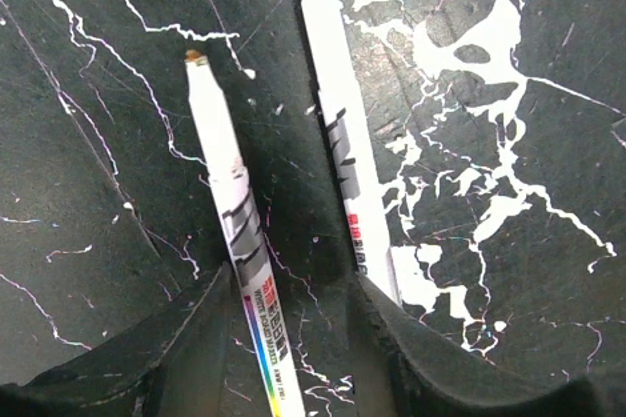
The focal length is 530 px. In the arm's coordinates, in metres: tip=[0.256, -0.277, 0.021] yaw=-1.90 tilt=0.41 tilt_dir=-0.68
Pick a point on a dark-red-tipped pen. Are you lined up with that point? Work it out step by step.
Dark-red-tipped pen: pixel (342, 144)
Going straight down, the gripper lands at: (284, 268)
Gap right in the picture ≈ 0.013 m
Gap up in the picture ≈ 0.042 m
Picture right, in the arm's axes = (cos(yaw), sin(yaw)) = (cos(-1.90), sin(-1.90)) = (-0.323, -0.946)
Picture up, in the arm's axes = (-sin(yaw), cos(yaw)) = (0.946, -0.323)
Move = gap right × picture right + gap up × picture up = 0.013 × (-0.323, -0.946) + 0.042 × (0.946, -0.323) = (0.036, -0.026) m
New position = tip + move = (0.256, -0.277) + (0.036, -0.026) = (0.292, -0.303) m
Distance to move = √(0.036² + (-0.026)²) = 0.044 m
Lined up (within 0.02 m)? 0.044 ≥ 0.02, so no
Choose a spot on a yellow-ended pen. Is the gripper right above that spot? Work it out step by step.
Yellow-ended pen: pixel (237, 229)
Going straight down, the gripper lands at: (284, 268)
Gap right in the picture ≈ -0.012 m
Gap up in the picture ≈ 0.018 m
Picture right, in the arm's axes = (cos(yaw), sin(yaw)) = (cos(-1.90), sin(-1.90)) = (-0.323, -0.946)
Picture up, in the arm's axes = (-sin(yaw), cos(yaw)) = (0.946, -0.323)
Move = gap right × picture right + gap up × picture up = -0.012 × (-0.323, -0.946) + 0.018 × (0.946, -0.323) = (0.021, 0.006) m
New position = tip + move = (0.256, -0.277) + (0.021, 0.006) = (0.277, -0.271) m
Distance to move = √(0.021² + 0.006²) = 0.022 m
Lined up (within 0.02 m)? 0.022 ≥ 0.02, so no
